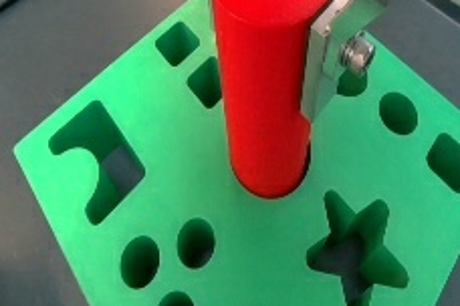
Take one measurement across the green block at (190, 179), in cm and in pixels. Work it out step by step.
Physical size ≈ 25.3 cm
Endpoints: (54, 114), (436, 296)
Apparent size = √((436 - 54)² + (296 - 114)²) = 423 px
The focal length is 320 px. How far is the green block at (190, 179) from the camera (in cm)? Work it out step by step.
Depth = focal length × physical size / apparent size = 320 × 25.3 / 423 = 19.1 cm
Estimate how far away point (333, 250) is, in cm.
22.7
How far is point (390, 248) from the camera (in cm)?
18.1
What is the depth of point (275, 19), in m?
0.109
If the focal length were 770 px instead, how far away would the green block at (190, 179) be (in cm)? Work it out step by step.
Depth = focal length × physical size / apparent size = 770 × 25.3 / 423 = 46.1 cm
